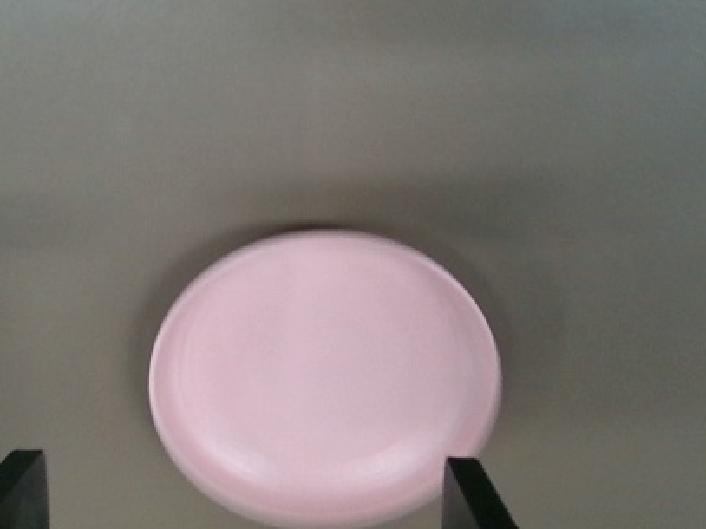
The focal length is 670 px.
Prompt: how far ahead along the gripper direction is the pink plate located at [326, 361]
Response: About 9.1 in along the axis.

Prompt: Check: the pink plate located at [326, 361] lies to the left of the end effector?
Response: No.

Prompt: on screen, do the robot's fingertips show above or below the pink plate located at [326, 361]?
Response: The robot's fingertips appear below the pink plate located at [326, 361] in the photo.

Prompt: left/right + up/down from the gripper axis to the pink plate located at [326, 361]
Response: Move the gripper 1.3 in right and 1.2 in down.

